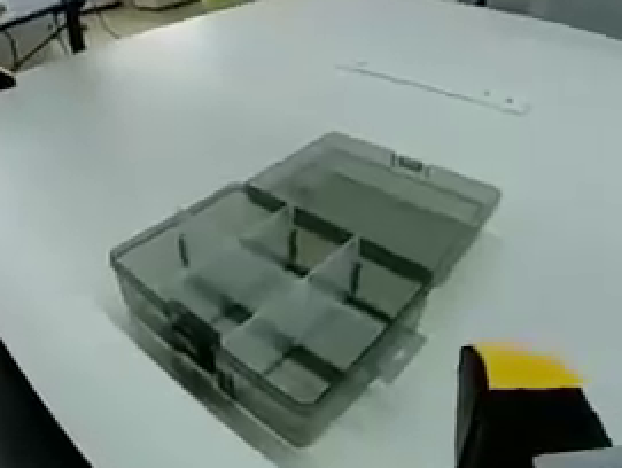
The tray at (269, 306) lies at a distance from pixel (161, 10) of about 194.7 inches.
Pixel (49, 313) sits 11.7 inches from the camera.
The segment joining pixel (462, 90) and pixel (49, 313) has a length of 22.2 inches.
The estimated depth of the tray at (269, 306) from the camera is 9.8 inches.
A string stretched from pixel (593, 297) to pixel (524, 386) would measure 10.8 inches.
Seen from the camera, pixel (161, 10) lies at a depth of 172.4 inches.
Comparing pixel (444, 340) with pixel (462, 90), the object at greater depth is pixel (462, 90).
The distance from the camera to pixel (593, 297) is 12.4 inches.
